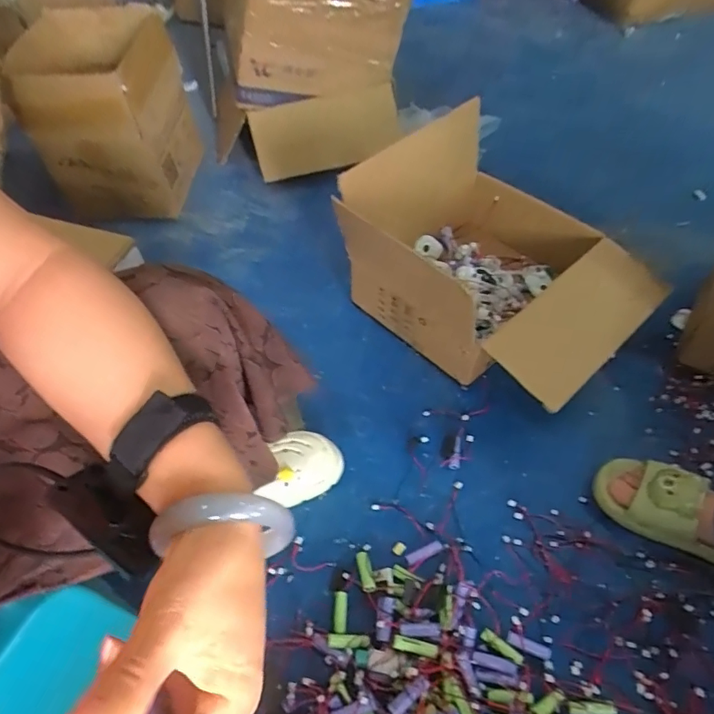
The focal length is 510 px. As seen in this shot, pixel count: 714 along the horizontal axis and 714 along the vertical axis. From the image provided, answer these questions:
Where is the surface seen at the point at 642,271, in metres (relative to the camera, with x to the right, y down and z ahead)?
(0.465, -0.139, 0.835)

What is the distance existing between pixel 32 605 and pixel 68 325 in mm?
252

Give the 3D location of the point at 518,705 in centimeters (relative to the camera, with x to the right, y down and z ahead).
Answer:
(18.0, 38.7, 55.2)

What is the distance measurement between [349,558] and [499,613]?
0.197m

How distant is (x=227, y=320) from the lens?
0.377 metres

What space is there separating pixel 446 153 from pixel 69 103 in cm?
66.2

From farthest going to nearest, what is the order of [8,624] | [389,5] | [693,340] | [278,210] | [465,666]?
[278,210], [389,5], [693,340], [465,666], [8,624]

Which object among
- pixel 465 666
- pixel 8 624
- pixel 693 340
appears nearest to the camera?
pixel 8 624

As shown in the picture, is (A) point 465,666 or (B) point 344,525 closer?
(A) point 465,666

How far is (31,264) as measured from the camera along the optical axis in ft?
0.951

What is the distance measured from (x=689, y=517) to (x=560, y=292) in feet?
1.315

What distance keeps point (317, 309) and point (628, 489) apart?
23.05 inches

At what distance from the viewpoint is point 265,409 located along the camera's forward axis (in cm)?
42.2

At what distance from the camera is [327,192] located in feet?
3.467

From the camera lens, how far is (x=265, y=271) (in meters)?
1.013

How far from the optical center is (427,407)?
808 mm

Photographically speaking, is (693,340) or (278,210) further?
(278,210)

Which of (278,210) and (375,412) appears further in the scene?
(278,210)

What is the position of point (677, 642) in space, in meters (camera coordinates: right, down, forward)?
(0.386, 0.343, 0.603)

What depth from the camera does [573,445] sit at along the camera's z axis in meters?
0.773

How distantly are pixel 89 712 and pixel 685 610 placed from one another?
2.321ft

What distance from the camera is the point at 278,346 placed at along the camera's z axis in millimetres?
453

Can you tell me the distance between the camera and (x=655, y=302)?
2.681ft
